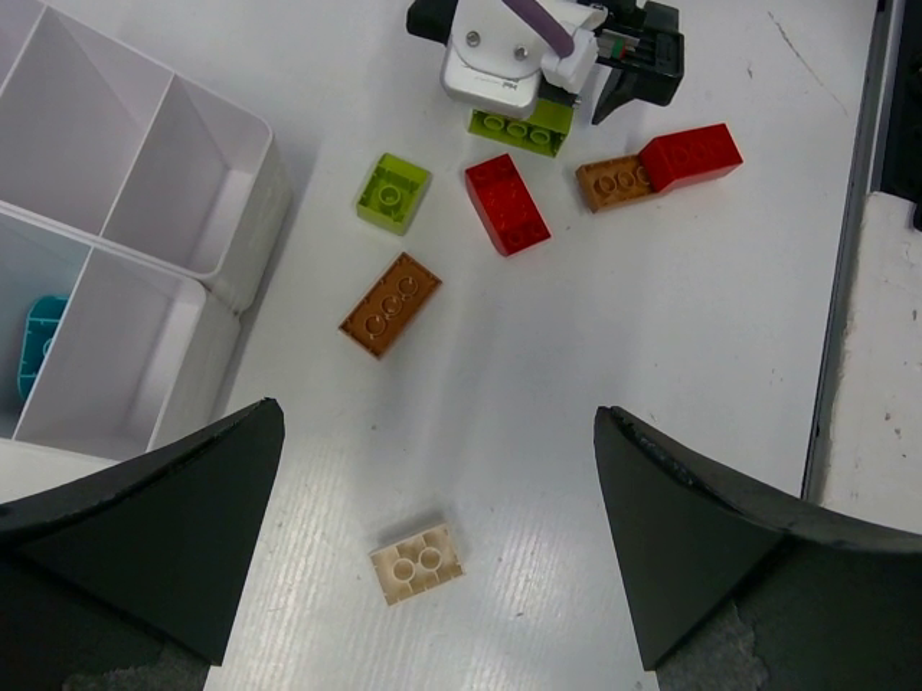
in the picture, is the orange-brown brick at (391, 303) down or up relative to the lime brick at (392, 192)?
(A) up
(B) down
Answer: B
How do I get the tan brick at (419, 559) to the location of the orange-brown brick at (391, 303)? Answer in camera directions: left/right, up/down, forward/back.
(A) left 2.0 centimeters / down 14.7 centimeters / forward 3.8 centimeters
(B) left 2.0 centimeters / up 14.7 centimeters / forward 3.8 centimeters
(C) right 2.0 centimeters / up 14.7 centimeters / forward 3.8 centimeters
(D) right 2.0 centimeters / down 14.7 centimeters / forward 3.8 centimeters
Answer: B
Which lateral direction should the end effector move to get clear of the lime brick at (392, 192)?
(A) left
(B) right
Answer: B
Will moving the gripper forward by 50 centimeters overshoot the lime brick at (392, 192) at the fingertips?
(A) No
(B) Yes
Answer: B
